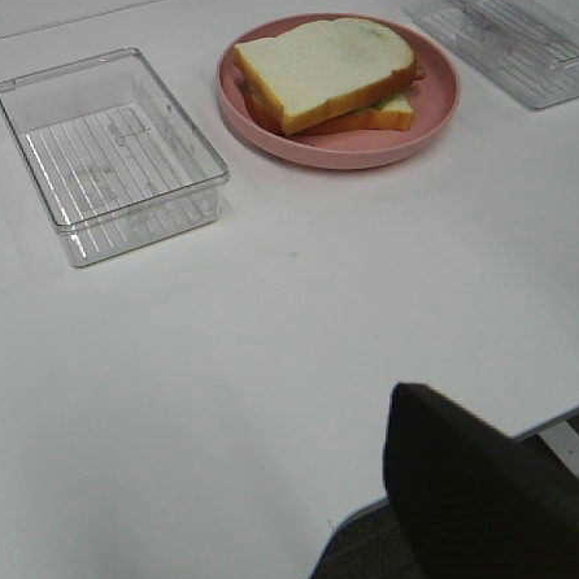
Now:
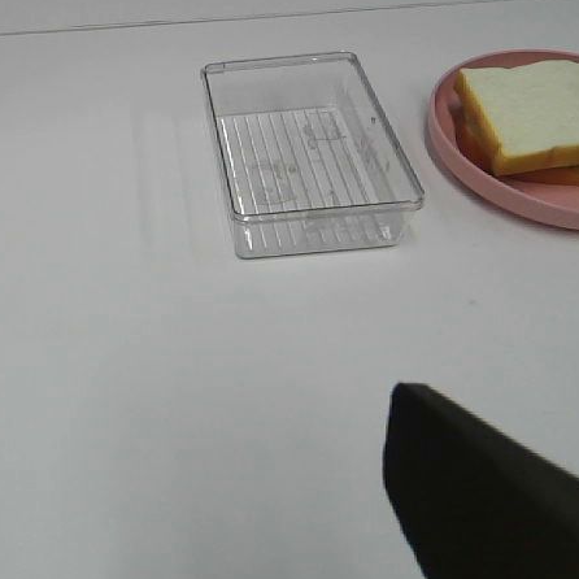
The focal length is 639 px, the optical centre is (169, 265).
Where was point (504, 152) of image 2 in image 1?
[288, 113]
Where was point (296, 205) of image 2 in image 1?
[119, 204]
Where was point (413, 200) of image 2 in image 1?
[220, 174]
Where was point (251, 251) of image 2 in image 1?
[85, 258]
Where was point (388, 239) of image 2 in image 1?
[209, 215]
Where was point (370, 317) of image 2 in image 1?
[210, 292]
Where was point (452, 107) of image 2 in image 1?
[237, 81]
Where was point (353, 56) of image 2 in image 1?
[137, 51]
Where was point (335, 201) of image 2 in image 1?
[154, 191]
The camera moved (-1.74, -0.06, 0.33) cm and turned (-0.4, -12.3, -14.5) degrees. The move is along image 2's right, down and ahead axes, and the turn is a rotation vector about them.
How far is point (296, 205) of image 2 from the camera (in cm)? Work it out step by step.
In image 1: (119, 204)
Lens distortion: small
Without the rotation = (119, 204) rotated by (0.4, 12.3, 14.5) degrees = (273, 206)
Disparity in x = 273 - 296 = -23 px
Pixels from centre = 273 - 169 = 104 px
Depth = (focal length · move right - pixels from centre · move ahead) / disparity = (639 · (-1.74) - 104 · 0.33) / (-23) = (-1111.86 - 34.32) / (-23) = -1146.18 / (-23) = 49.8 cm
